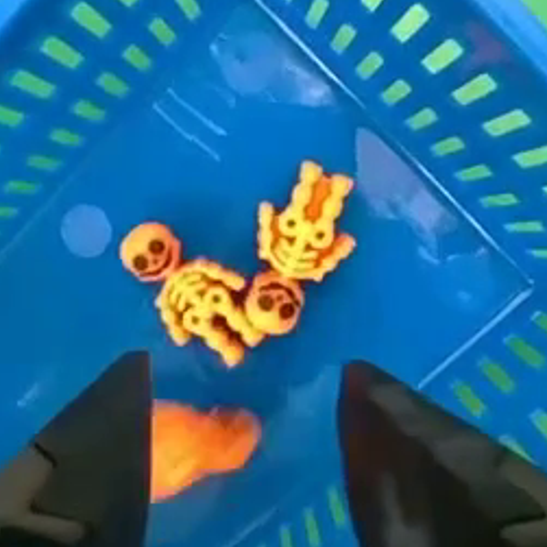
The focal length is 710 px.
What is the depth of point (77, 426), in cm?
8.1
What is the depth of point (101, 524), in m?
0.07
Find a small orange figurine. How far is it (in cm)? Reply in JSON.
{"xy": [301, 247], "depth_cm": 13.6}
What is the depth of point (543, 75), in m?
0.09
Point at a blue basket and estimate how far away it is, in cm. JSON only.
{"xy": [245, 27], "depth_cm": 13.9}
